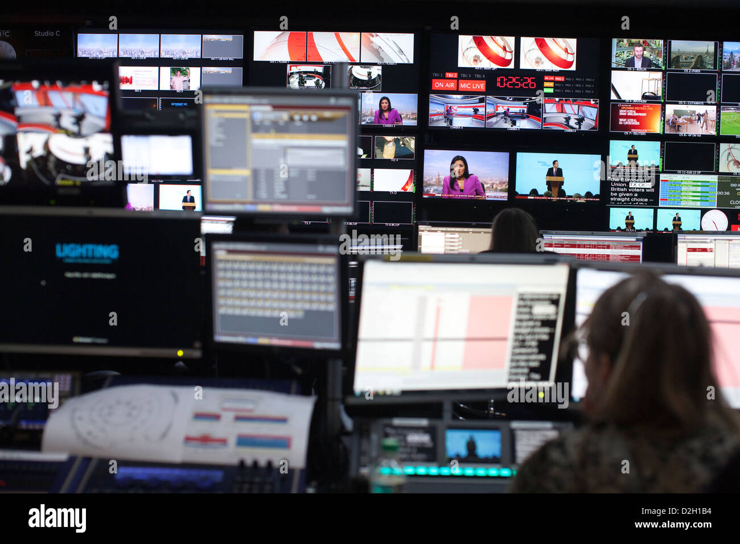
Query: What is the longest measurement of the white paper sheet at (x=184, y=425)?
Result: 2ft
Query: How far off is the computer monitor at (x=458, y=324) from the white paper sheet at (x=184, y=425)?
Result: 2ft
